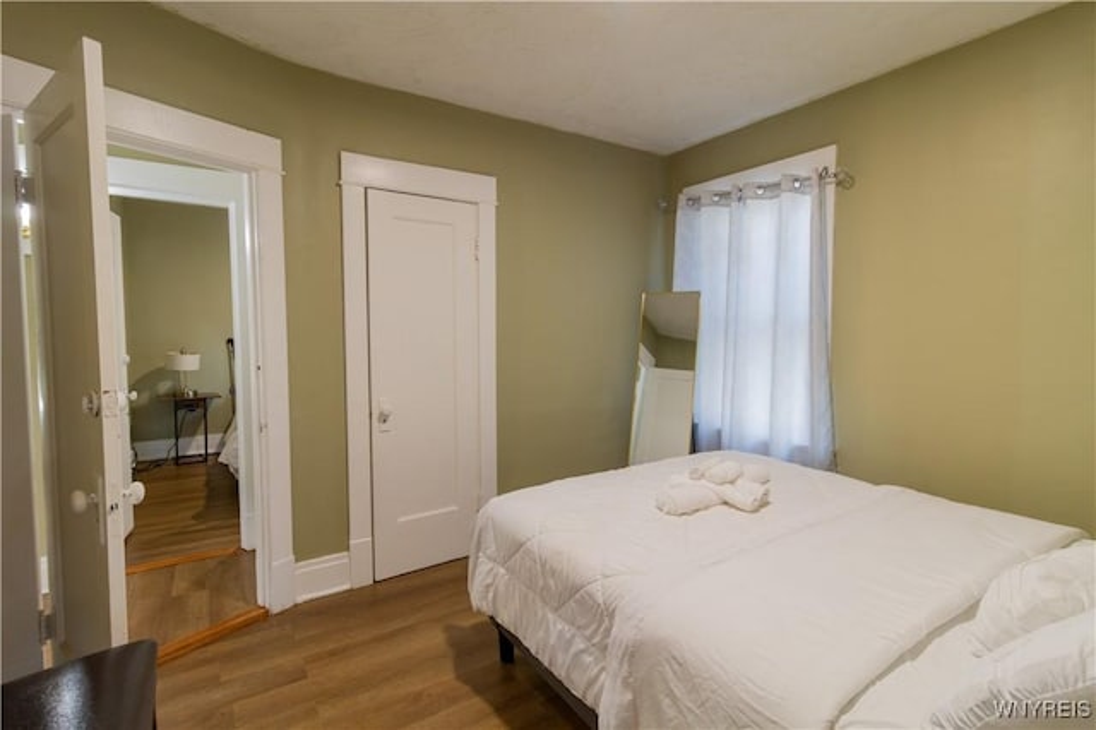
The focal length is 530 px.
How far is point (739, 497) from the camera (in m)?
1.941
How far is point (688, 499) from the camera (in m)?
1.909
